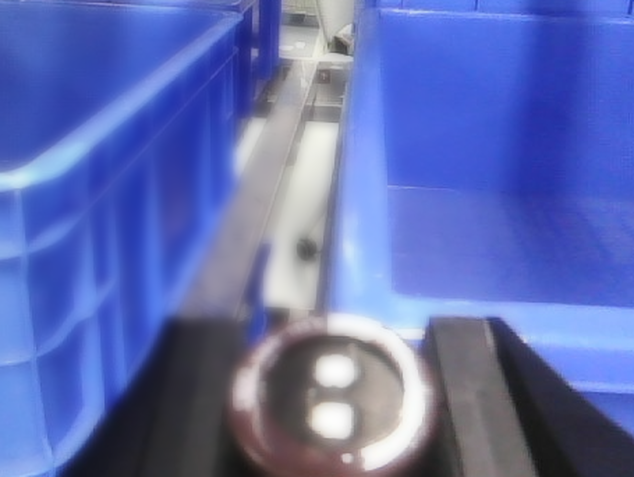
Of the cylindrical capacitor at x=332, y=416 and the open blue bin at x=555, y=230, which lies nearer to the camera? The cylindrical capacitor.
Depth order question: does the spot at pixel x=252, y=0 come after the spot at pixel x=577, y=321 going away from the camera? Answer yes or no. Yes.
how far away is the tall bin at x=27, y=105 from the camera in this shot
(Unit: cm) About 64 cm.
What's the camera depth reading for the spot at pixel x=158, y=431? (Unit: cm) About 8 cm.
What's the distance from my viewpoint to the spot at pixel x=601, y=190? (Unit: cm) About 63 cm.
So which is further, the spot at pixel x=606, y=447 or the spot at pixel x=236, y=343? The spot at pixel x=236, y=343.
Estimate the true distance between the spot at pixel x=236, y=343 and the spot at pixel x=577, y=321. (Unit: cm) About 12 cm.
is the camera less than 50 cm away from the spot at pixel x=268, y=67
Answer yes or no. No.
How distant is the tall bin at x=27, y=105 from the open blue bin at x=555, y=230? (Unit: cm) About 49 cm.
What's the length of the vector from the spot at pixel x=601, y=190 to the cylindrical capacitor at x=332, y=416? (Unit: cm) About 60 cm.
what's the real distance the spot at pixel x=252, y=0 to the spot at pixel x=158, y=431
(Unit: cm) About 64 cm.
